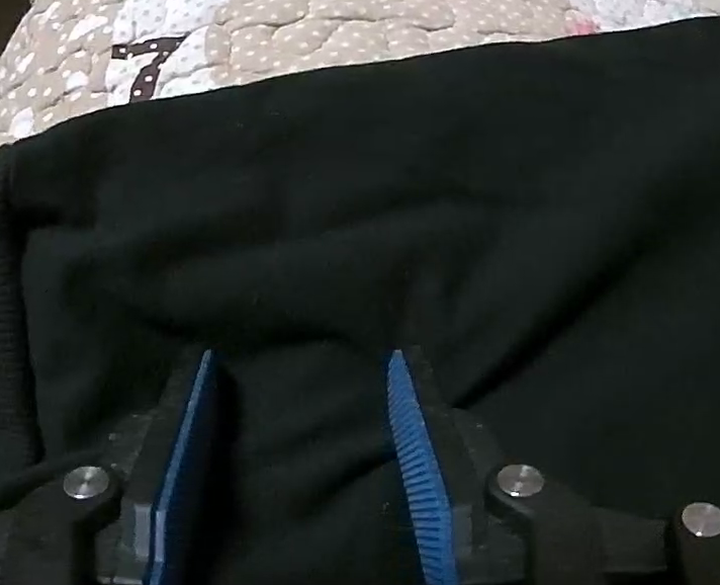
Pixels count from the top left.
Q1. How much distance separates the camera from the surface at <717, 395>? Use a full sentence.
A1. Looking through the camera, the surface at <717, 395> is about 14 cm away.

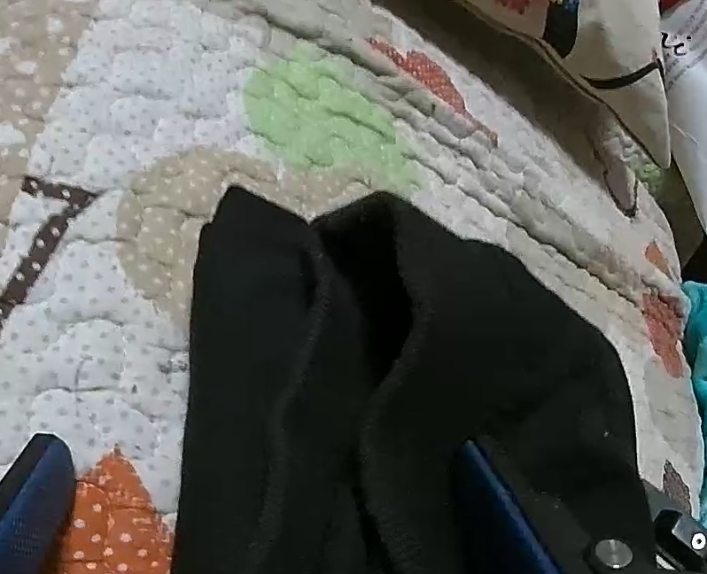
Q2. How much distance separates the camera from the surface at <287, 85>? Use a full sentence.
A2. Looking through the camera, the surface at <287, 85> is about 23 cm away.

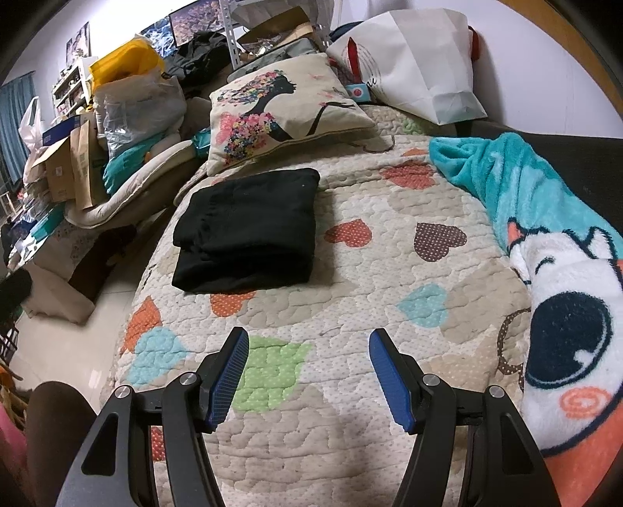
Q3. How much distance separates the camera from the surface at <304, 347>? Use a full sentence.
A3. Looking through the camera, the surface at <304, 347> is about 22 cm away.

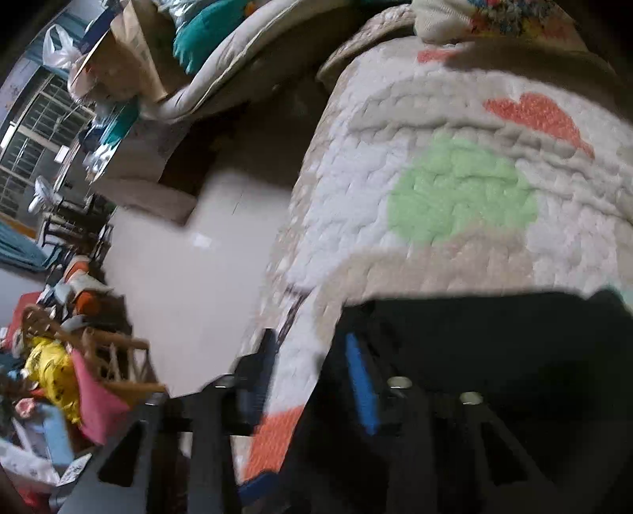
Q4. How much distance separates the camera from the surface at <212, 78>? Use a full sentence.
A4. Looking through the camera, the surface at <212, 78> is about 28 cm away.

